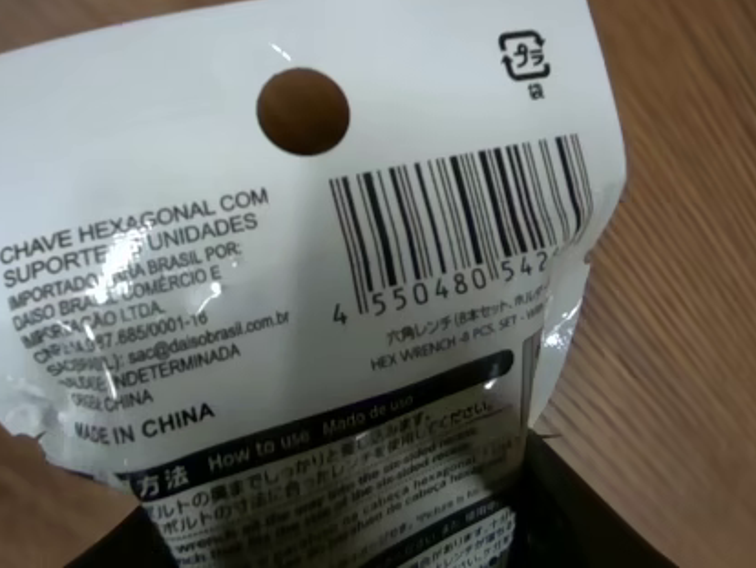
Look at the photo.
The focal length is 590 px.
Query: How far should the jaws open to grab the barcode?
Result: about 13 millimeters
